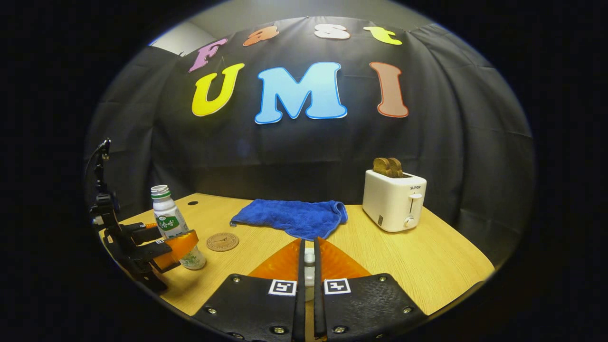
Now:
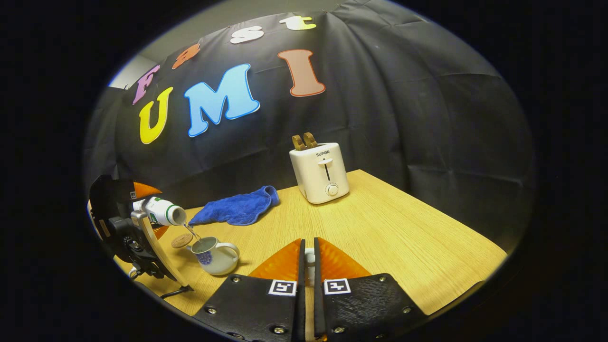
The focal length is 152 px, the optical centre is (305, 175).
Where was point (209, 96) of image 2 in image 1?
[290, 85]
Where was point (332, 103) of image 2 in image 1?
[411, 131]
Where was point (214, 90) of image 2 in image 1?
[297, 81]
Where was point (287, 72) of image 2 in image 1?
[377, 85]
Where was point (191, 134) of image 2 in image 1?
[258, 120]
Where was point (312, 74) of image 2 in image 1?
[399, 94]
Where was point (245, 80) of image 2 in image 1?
[335, 80]
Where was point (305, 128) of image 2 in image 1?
[382, 149]
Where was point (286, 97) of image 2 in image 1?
[371, 111]
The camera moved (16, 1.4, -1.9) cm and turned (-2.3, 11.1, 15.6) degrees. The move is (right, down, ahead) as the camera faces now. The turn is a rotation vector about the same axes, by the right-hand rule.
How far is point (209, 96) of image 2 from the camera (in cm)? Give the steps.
In image 1: (290, 85)
Lens distortion: too large to triangulate
Estimated depth: about 50.3 cm
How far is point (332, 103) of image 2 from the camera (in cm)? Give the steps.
In image 1: (411, 131)
Lens distortion: too large to triangulate
Estimated depth: about 59.9 cm
